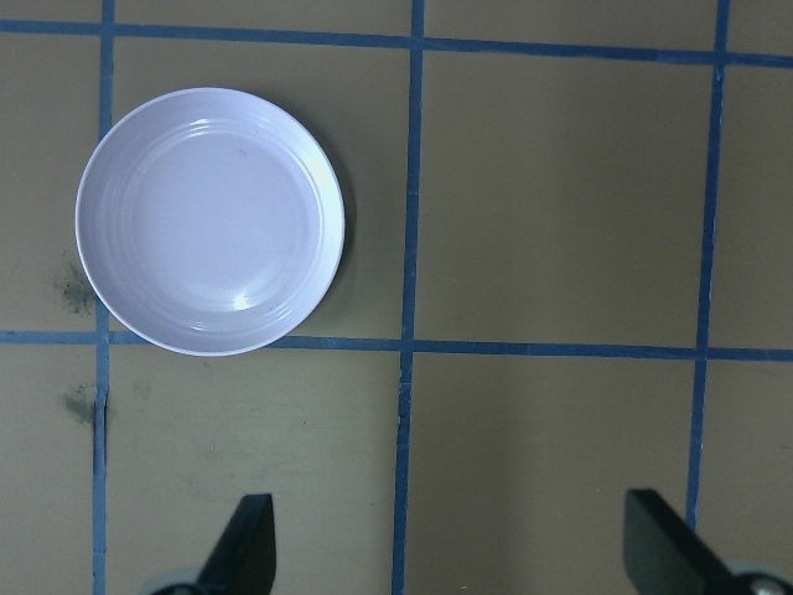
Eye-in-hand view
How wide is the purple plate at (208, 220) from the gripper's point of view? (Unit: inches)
Probably around 7.9 in.
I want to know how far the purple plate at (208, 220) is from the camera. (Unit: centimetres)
Estimated at 45.0 cm.
